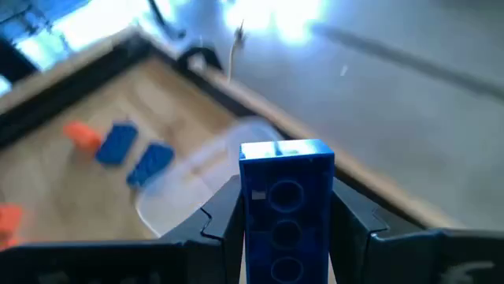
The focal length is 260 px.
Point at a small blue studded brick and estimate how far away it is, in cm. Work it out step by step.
Position in the image: (156, 158)
Endpoints: (137, 186), (165, 145)
Span in the image = sqrt((165 - 137)^2 + (186 - 145)^2) = 50 px
True span: about 6.2 cm
Depth = focal length * true span / span in the image = 260 * 6.2 / 50 = 32.2 cm
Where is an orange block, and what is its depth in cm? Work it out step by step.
Position in the image: (87, 138)
Endpoints: (76, 145), (88, 126)
Span in the image = sqrt((88 - 76)^2 + (145 - 126)^2) = 22 px
True span: about 3.1 cm
Depth = focal length * true span / span in the image = 260 * 3.1 / 22 = 36.6 cm
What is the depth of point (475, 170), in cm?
110.4
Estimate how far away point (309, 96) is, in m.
1.516
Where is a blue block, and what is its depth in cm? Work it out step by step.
Position in the image: (286, 166)
Endpoints: (245, 211), (329, 211)
Span in the image = 329 - 245 = 84 px
True span: about 2.8 cm
Depth = focal length * true span / span in the image = 260 * 2.8 / 84 = 8.7 cm
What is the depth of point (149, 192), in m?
0.318
